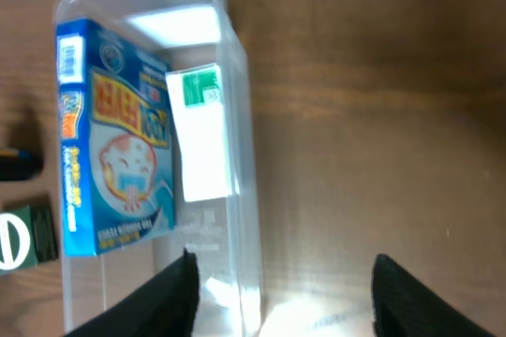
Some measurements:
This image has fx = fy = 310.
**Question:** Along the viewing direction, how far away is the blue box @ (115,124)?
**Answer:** 24.0 centimetres.

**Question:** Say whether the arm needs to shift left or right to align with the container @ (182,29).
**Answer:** Left.

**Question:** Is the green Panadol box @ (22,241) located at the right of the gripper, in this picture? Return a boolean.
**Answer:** False

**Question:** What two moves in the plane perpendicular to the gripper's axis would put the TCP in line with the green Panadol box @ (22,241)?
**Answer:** Left by 26.9 centimetres / down by 12.5 centimetres.

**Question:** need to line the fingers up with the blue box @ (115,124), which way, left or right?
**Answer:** Left.

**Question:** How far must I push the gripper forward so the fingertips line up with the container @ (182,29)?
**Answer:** 23.6 centimetres.

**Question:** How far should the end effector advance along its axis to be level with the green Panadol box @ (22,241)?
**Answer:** 17.3 centimetres.

